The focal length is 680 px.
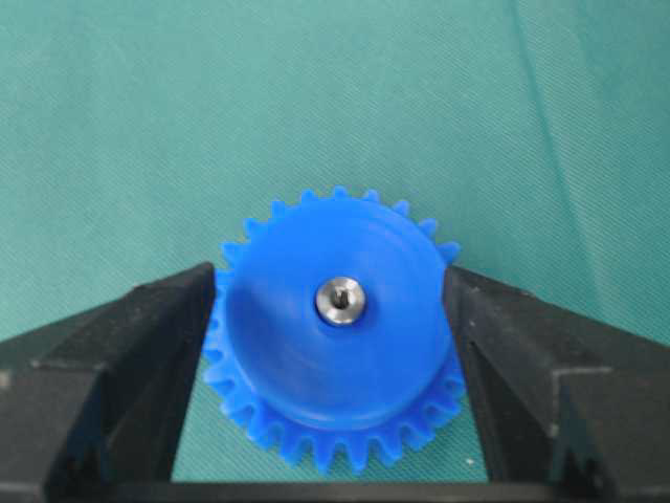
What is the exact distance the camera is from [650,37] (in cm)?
25.9

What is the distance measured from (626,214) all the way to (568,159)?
0.027 metres

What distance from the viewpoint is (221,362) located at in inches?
7.24

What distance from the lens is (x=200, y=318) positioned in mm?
142

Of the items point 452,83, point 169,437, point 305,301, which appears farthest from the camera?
point 452,83

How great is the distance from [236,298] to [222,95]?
0.334 feet

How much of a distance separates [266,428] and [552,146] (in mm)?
143

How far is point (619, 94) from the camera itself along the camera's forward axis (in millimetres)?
250

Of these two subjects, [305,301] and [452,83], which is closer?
[305,301]

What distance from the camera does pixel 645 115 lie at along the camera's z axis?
0.247 metres

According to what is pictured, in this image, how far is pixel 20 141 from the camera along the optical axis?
240mm

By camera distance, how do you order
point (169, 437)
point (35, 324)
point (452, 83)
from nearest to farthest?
point (169, 437) < point (35, 324) < point (452, 83)

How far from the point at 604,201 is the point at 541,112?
4.0 cm

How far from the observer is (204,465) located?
0.202m

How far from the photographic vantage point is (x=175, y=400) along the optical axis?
0.420ft

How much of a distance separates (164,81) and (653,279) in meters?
0.184

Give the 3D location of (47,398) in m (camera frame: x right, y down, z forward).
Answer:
(-0.036, 0.017, 0.085)

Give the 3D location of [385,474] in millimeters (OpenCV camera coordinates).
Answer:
(16, 63, 201)

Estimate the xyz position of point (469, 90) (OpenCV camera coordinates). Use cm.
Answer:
(5.1, -6.3, 25.0)

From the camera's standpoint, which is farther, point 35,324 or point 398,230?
point 35,324

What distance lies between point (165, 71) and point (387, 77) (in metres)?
0.082

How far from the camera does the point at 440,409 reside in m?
0.178

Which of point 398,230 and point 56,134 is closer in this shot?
point 398,230
